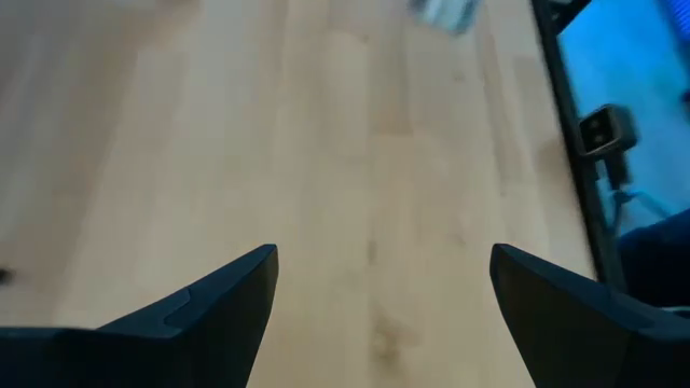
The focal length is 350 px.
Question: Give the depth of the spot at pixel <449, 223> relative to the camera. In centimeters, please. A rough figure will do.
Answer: About 34 cm.

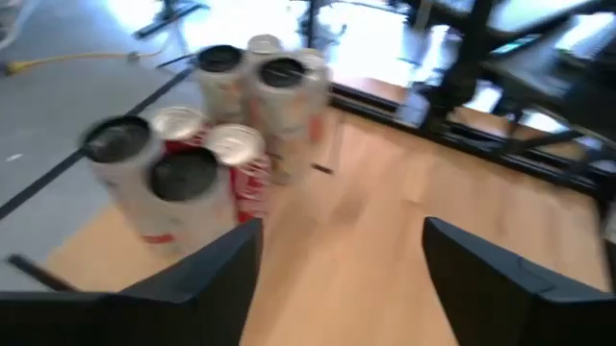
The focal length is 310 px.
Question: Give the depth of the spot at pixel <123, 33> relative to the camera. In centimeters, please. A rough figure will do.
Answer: About 255 cm.

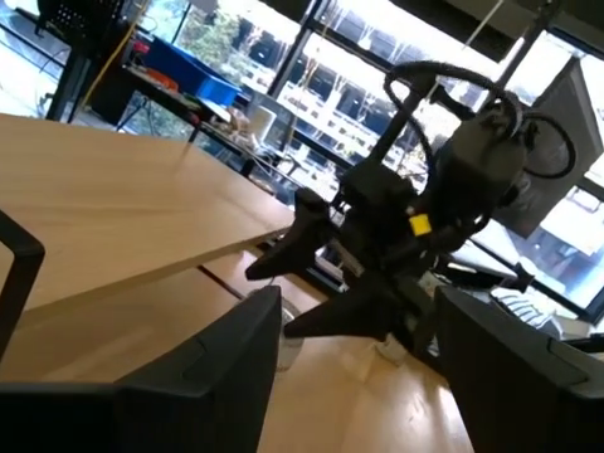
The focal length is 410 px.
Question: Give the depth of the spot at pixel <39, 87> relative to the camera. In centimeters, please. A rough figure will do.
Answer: About 345 cm.

